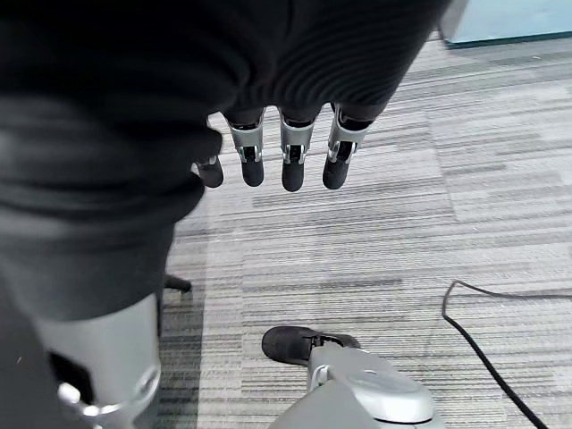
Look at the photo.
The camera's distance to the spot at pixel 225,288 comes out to 59.9 centimetres.
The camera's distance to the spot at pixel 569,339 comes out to 48.0 centimetres.
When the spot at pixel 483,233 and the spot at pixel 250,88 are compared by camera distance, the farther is the spot at pixel 483,233.
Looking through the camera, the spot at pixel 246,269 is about 60.5 centimetres away.
